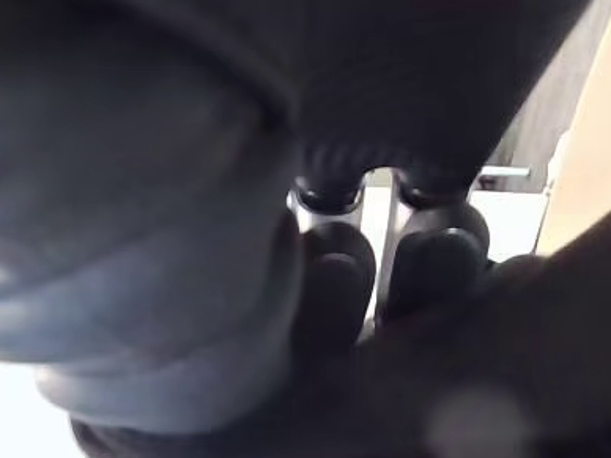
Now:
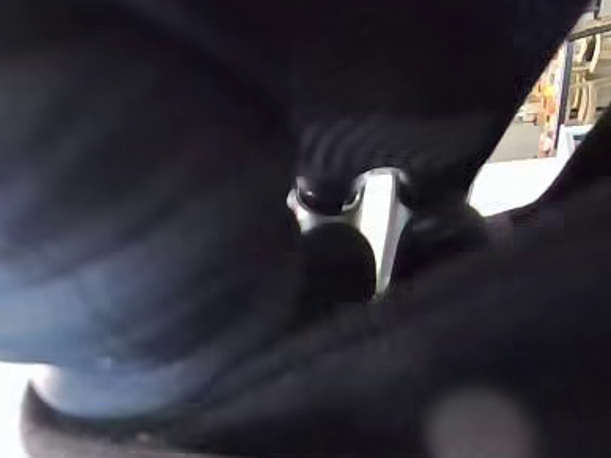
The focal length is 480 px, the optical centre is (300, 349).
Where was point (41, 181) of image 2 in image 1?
on the gripper
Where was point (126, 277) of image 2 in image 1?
on the gripper
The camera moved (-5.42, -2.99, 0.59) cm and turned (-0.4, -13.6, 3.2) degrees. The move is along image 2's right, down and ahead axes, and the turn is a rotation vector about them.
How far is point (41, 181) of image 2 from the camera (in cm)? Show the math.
Match in image 1: it moves with the camera, so can't triangulate
Depth by eye ≈ 4.5 cm
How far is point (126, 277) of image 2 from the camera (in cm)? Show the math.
Match in image 1: it moves with the camera, so can't triangulate
Depth by eye ≈ 5.3 cm
